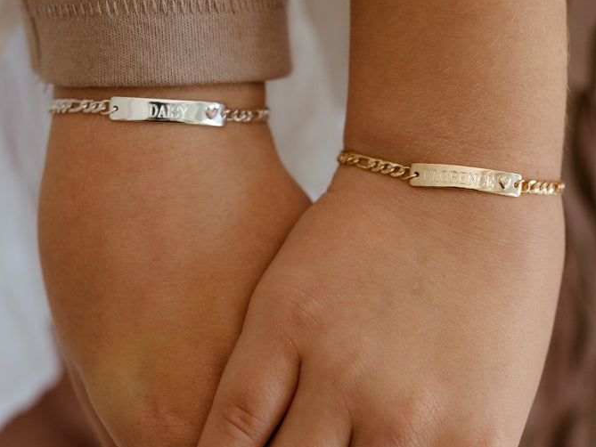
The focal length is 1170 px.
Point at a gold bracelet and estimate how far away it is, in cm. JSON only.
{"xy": [453, 176], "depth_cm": 23.1}
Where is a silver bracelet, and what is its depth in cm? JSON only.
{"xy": [159, 109], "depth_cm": 24.1}
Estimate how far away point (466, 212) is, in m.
0.233
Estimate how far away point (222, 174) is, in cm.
24.7
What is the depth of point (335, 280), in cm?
22.9
